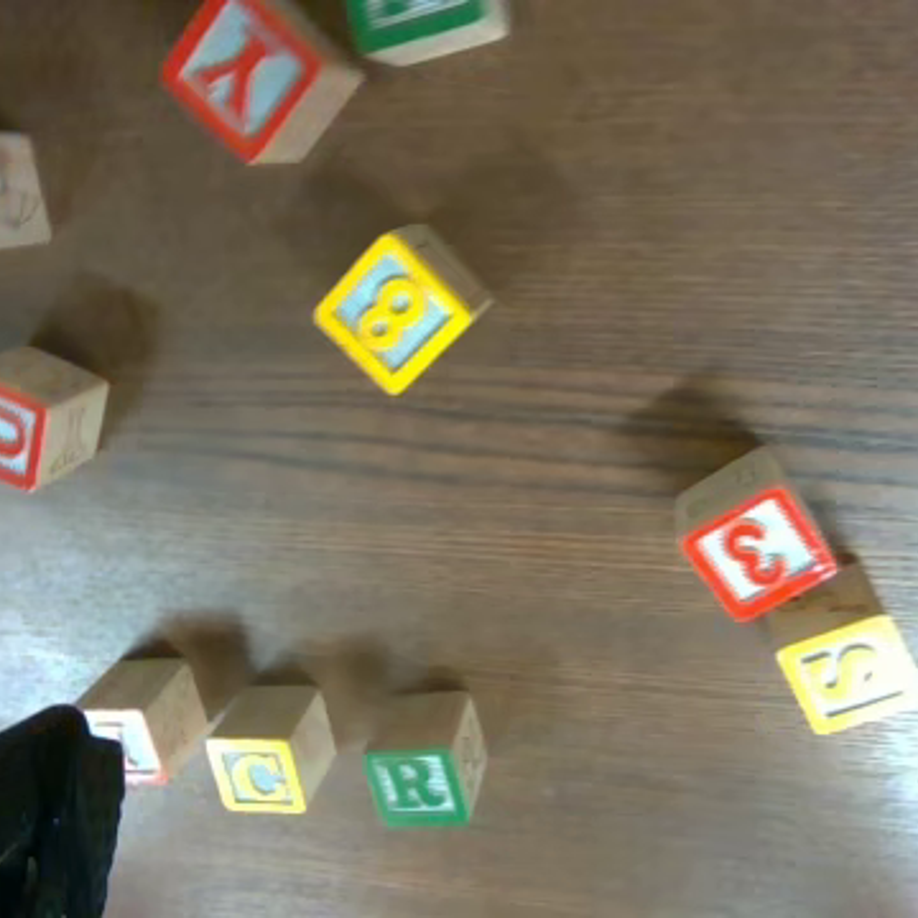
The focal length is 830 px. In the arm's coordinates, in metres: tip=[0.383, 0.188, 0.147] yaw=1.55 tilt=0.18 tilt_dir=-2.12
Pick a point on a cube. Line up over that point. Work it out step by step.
Cube: at (411, 297)
Spot straight below the gripper: (589, 402)
Offset right in the picture ≈ -0.043 m
Offset up in the picture ≈ 0.034 m
Picture right, in the arm's axes = (cos(yaw), sin(yaw)) = (cos(1.55), sin(1.55)) = (0.021, 1.000)
Picture up, in the arm's axes = (-sin(yaw), cos(yaw)) = (-1.000, 0.021)
Move = offset right · picture right + offset up · picture up = -0.043 · (0.021, 1.000) + 0.034 · (-1.000, 0.021) = (-0.035, -0.042) m
Target = tip + move = (0.383, 0.188) + (-0.035, -0.042) = (0.348, 0.146) m
Length of the move = √((-0.035)² + (-0.042)²) = 0.055 m
Lined up to begin with (within 0.02 m)? 0.055 ≥ 0.02, so no
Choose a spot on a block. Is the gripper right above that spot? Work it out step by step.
Block: at (258, 75)
Spot straight below the gripper: (589, 402)
Offset right in the picture ≈ -0.078 m
Offset up in the picture ≈ 0.084 m
Picture right, in the arm's axes = (cos(yaw), sin(yaw)) = (cos(1.55), sin(1.55)) = (0.021, 1.000)
Picture up, in the arm's axes = (-sin(yaw), cos(yaw)) = (-1.000, 0.021)
Move = offset right · picture right + offset up · picture up = -0.078 · (0.021, 1.000) + 0.084 · (-1.000, 0.021) = (-0.086, -0.076) m
Target = tip + move = (0.383, 0.188) + (-0.086, -0.076) = (0.297, 0.112) m
Length of the move = √((-0.086)² + (-0.076)²) = 0.115 m
Lined up (within 0.02 m)? 0.115 ≥ 0.02, so no
